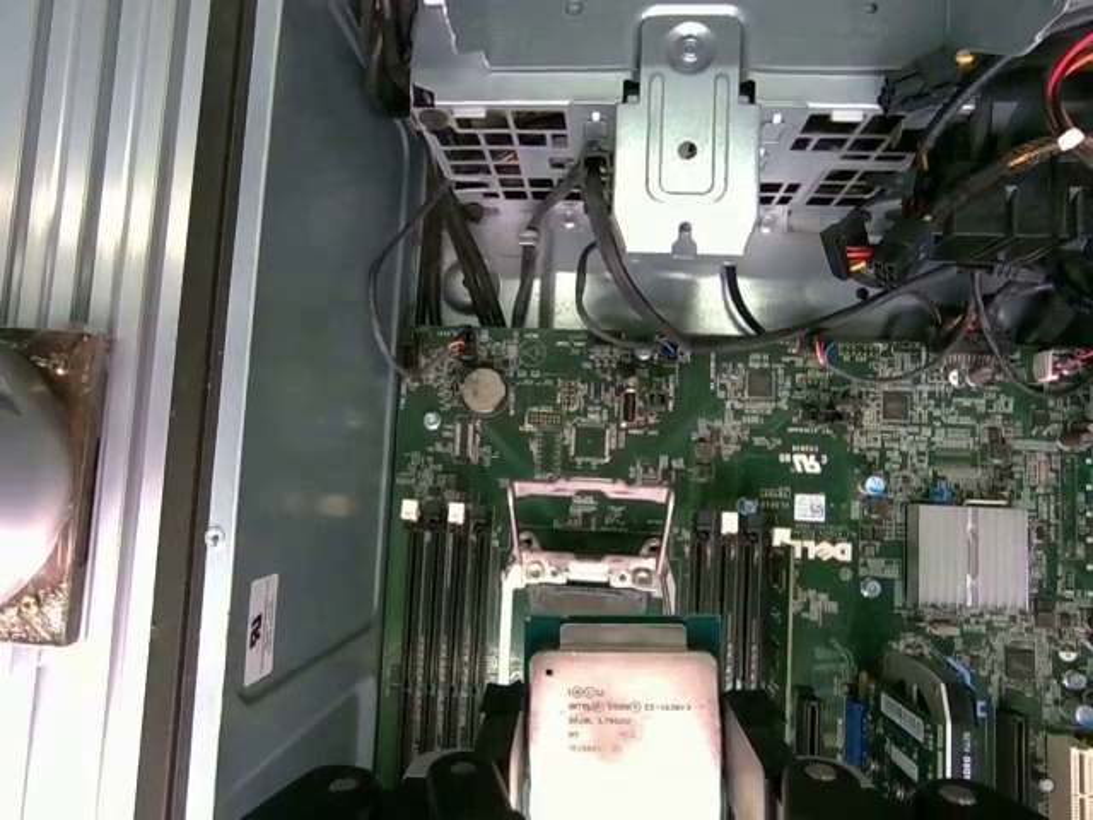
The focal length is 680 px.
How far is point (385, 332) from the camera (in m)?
0.293
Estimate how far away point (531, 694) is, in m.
0.144
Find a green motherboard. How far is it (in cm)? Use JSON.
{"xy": [822, 508], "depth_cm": 29.2}
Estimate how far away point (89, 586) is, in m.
0.341
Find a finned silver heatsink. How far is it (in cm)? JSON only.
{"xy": [965, 550], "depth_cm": 27.5}
